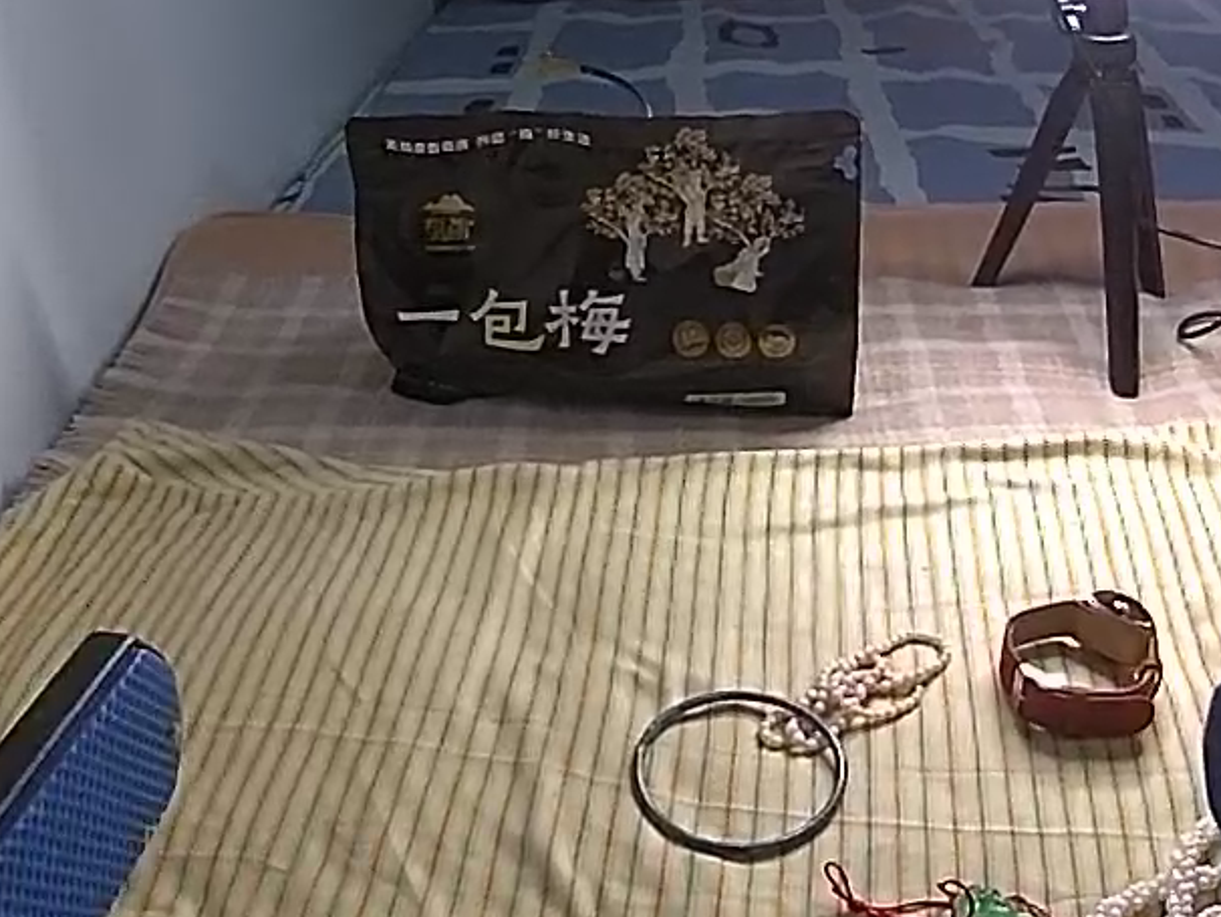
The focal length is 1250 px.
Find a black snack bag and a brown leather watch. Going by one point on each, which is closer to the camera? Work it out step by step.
Black snack bag: pixel (611, 287), depth ≈ 57.5 cm
Brown leather watch: pixel (1080, 670), depth ≈ 42.8 cm
Depths: 42.8 < 57.5
Closer to the camera: brown leather watch
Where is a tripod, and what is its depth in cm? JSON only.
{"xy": [1109, 77], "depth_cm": 58.8}
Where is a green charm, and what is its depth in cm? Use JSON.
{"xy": [945, 911], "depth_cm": 34.3}
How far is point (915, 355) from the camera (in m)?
0.635
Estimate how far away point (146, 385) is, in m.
0.621
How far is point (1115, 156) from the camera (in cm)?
59.5
